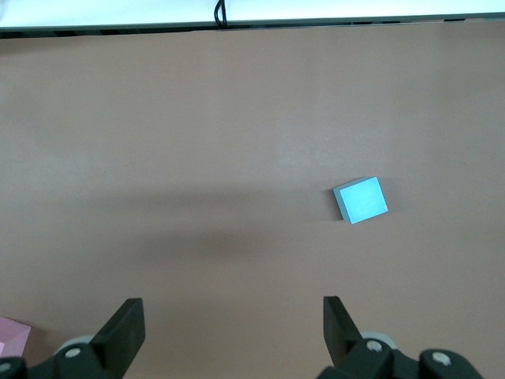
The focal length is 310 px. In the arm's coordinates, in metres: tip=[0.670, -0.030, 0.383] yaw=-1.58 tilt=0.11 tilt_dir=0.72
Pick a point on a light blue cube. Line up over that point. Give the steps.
Light blue cube: at (360, 197)
Where the gripper would land: (262, 216)
Error right in the image ~ 0.159 m
Error up in the image ~ 0.036 m
Image right, in the arm's axes = (cos(yaw), sin(yaw)) = (cos(-1.58), sin(-1.58)) = (-0.009, -1.000)
Image up, in the arm's axes = (-sin(yaw), cos(yaw)) = (1.000, -0.009)
Move = error right * image right + error up * image up = 0.159 * (-0.009, -1.000) + 0.036 * (1.000, -0.009) = (0.035, -0.159) m
Target = tip + move = (0.670, -0.030) + (0.035, -0.159) = (0.705, -0.189) m
Length of the move = sqrt(0.035**2 + (-0.159)**2) = 0.163 m
Lined up to begin with (within 0.02 m)? 0.163 >= 0.02, so no
